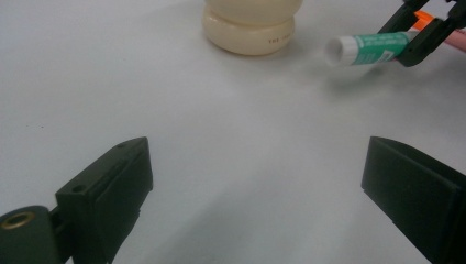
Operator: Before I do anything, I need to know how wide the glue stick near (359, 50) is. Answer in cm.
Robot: 2 cm.
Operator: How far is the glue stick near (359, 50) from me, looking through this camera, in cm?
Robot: 20 cm.
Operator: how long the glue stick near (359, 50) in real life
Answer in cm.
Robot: 7 cm.
